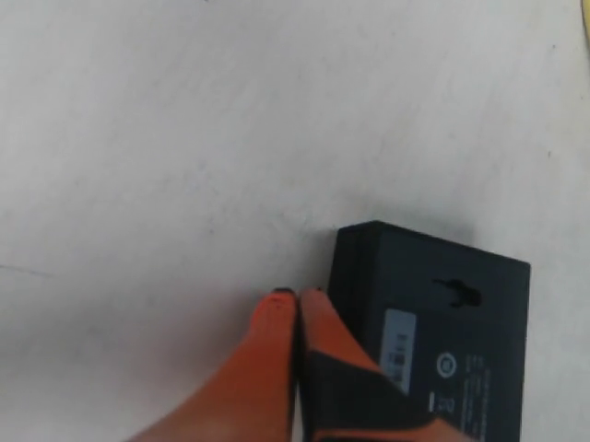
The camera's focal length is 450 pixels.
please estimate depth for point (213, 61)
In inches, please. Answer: 5.1 inches
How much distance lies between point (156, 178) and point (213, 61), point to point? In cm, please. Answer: 3.8 centimetres
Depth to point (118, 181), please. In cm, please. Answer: 11.5 centimetres
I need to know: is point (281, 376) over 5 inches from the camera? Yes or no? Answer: no
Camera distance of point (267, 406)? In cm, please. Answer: 6.7 centimetres
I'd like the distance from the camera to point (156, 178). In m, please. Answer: 0.118 metres
